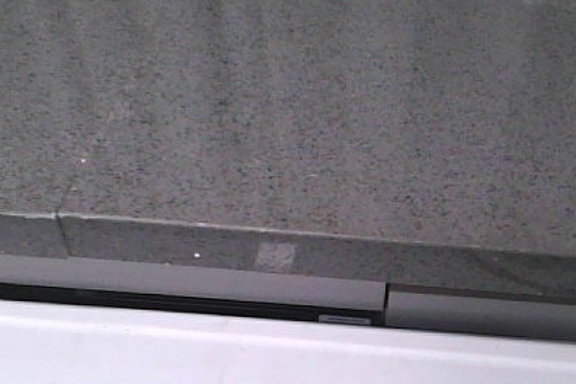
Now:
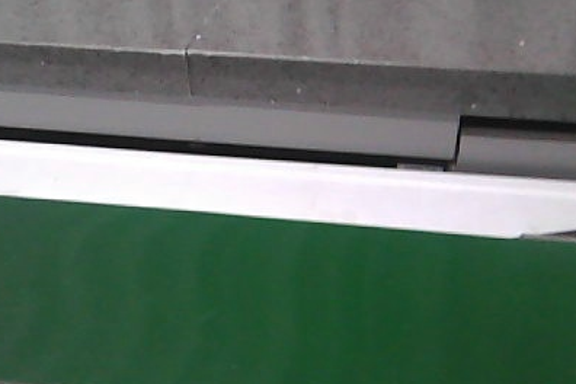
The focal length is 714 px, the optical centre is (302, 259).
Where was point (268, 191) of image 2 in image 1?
[167, 364]
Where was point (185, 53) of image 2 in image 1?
[56, 216]
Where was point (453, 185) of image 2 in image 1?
[381, 348]
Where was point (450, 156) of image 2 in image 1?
[378, 308]
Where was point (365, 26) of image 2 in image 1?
[276, 164]
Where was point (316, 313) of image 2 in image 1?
out of view
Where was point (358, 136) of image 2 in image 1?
[272, 291]
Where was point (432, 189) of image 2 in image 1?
[358, 357]
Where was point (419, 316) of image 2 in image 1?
out of view
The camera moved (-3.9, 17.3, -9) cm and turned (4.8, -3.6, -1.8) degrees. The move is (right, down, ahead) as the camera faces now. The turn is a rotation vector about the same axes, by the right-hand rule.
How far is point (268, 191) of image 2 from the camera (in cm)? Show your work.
Same point in image 1: (167, 364)
Lens distortion: small
With the camera's turn undone = (167, 364) rotated by (-4.8, 3.6, 1.8) degrees = (207, 421)
Shift in y = 421 - 191 = 230 px
Pixels from centre = 421 - 259 = 162 px
Depth = (focal length · move down - pixels from centre · move ahead) / shift = (714 · 17.3 - 162 · (-9)) / 230 = (12352.2 - (-1458)) / 230 = 13810.2 / 230 = 60.0 cm
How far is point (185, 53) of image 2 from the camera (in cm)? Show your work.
Same point in image 1: (56, 216)
Lens distortion: small
With the camera's turn undone = (56, 216) rotated by (-4.8, 3.6, 1.8) degrees = (106, 269)
Shift in y = 269 - 53 = 216 px
Pixels from centre = 269 - 259 = 10 px
Depth = (focal length · move down - pixels from centre · move ahead) / shift = (714 · 17.3 - 10 · (-9)) / 216 = (12352.2 - (-90)) / 216 = 12442.2 / 216 = 57.6 cm
